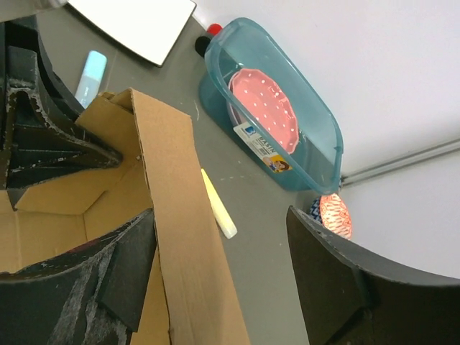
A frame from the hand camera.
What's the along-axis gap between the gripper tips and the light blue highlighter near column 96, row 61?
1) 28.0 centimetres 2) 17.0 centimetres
1
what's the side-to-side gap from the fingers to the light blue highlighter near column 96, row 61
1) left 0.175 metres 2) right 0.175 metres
1
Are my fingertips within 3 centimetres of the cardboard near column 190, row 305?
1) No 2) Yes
1
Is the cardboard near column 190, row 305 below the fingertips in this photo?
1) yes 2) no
1
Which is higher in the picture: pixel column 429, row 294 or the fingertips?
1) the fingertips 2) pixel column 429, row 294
1
